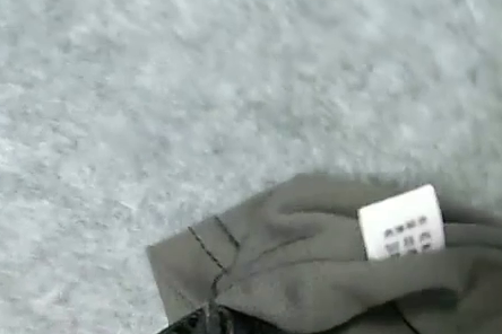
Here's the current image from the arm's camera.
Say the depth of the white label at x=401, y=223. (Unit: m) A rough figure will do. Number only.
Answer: 0.12
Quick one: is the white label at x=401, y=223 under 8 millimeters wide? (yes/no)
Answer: no
